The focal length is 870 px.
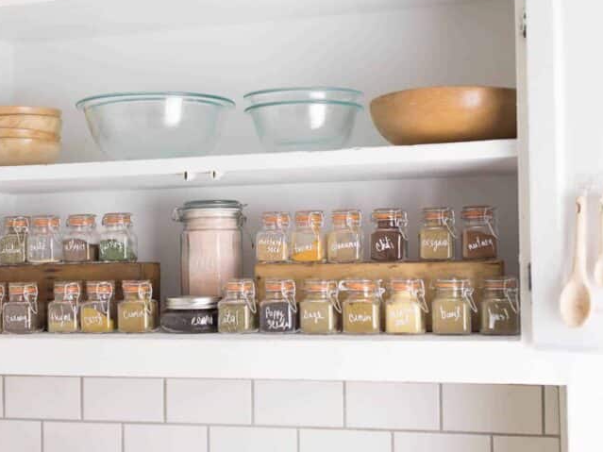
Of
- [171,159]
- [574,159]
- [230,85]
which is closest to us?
[574,159]

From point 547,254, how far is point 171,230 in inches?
31.8

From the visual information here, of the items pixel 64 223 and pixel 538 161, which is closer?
pixel 538 161

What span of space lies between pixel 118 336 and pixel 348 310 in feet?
1.33

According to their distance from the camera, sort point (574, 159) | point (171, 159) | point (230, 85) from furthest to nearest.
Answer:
point (230, 85), point (171, 159), point (574, 159)

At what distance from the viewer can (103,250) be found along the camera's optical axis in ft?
5.38

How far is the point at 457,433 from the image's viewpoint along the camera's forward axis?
1674 millimetres

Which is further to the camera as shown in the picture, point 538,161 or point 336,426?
point 336,426

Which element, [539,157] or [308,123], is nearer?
[539,157]

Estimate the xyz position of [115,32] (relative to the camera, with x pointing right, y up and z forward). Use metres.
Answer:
(-0.38, 0.40, 1.79)

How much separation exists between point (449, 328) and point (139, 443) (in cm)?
75

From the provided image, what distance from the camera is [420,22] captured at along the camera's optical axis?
1.70m

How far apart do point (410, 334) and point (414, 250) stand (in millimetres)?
308

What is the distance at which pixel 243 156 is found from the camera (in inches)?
57.8

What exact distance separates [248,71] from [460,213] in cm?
51

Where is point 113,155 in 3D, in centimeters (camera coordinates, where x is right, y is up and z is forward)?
(-35, 13, 160)

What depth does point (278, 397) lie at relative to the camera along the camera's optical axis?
1751mm

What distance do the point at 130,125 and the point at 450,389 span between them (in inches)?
30.7

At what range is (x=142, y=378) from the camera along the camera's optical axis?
180 centimetres

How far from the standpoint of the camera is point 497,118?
144 centimetres

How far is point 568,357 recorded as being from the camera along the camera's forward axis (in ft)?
4.35

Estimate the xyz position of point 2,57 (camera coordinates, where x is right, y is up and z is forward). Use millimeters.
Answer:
(-635, 359, 1836)

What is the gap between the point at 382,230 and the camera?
1530 mm
